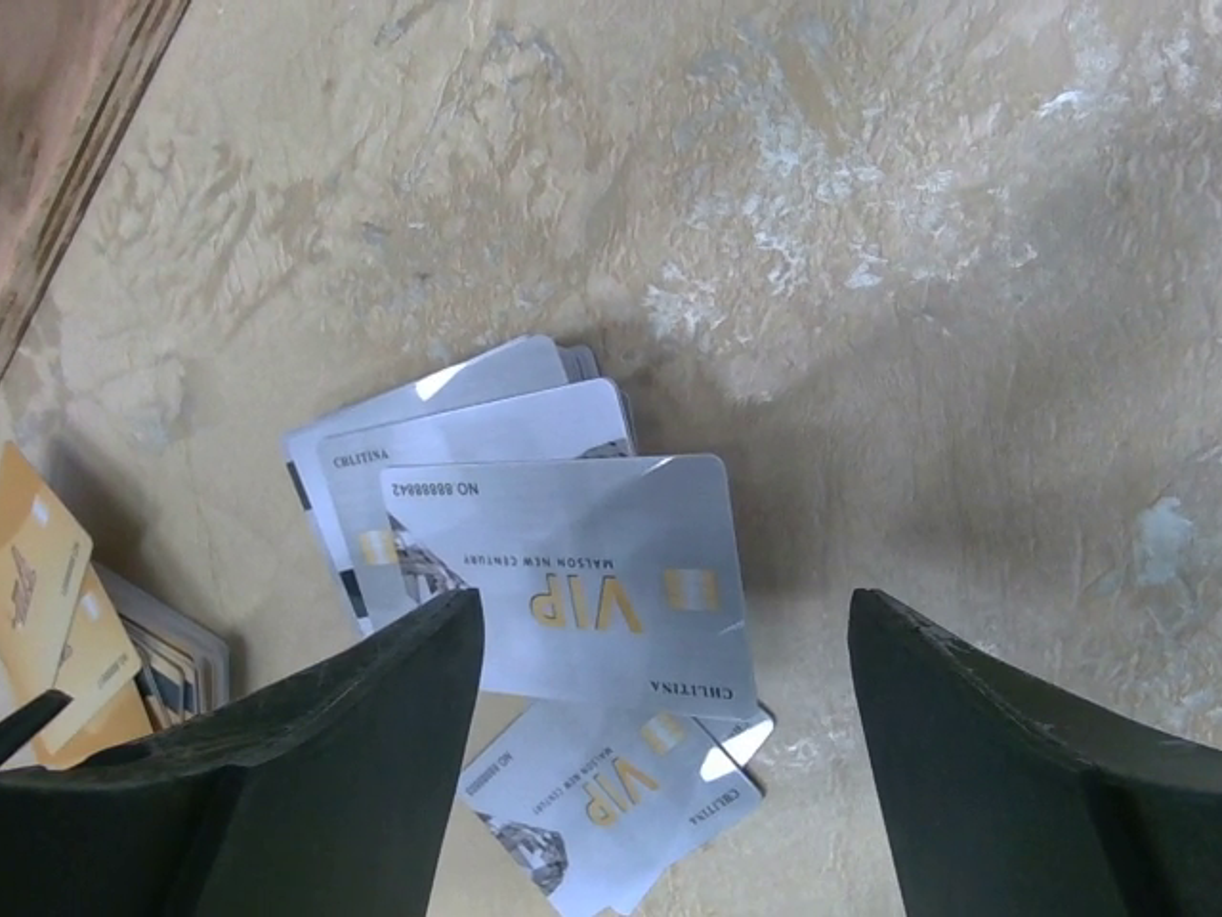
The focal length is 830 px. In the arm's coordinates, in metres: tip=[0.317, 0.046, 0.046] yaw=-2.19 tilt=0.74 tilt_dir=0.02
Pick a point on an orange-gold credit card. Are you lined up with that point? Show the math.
Orange-gold credit card: at (35, 539)
Going straight down, the gripper lands at: (690, 595)
Error right in the image ≈ -0.248 m
Error up in the image ≈ -0.029 m (measured in the arm's xy plane; from this camera angle, the point appears above the landing spot)
Image right, in the arm's axes = (cos(yaw), sin(yaw)) = (cos(-2.19), sin(-2.19)) = (-0.580, -0.814)
Image up, in the arm's axes = (-sin(yaw), cos(yaw)) = (0.814, -0.580)
Move = error right · image right + error up · image up = -0.248 · (-0.580, -0.814) + (-0.029) · (0.814, -0.580) = (0.120, 0.219) m
Target = tip + move = (0.317, 0.046) + (0.120, 0.219) = (0.437, 0.265) m
Distance to move = √(0.120² + 0.219²) = 0.250 m
Lined up (within 0.02 m)? 0.250 ≥ 0.02, so no
